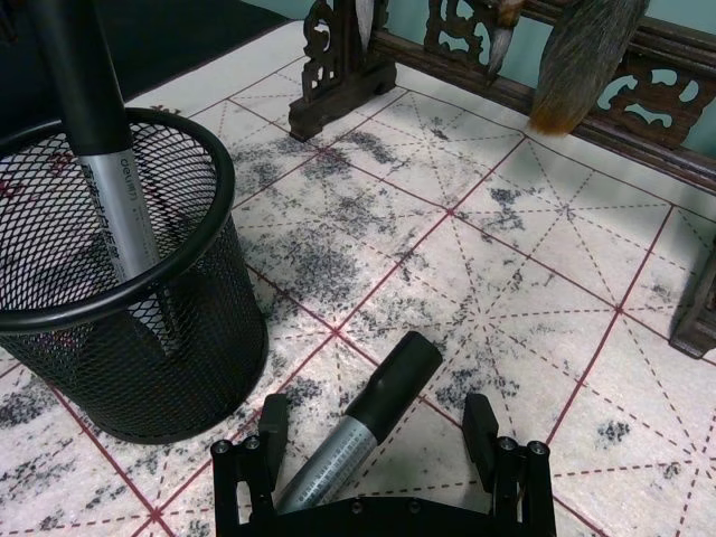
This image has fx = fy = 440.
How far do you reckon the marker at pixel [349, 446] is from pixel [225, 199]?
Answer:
9.9 cm
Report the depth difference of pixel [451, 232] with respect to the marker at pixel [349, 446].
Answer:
8.2 cm
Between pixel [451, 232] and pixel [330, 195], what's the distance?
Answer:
7.4 cm
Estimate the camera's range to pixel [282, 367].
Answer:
19.4 cm
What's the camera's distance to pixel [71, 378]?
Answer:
12.9 cm
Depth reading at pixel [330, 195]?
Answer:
26.1 cm
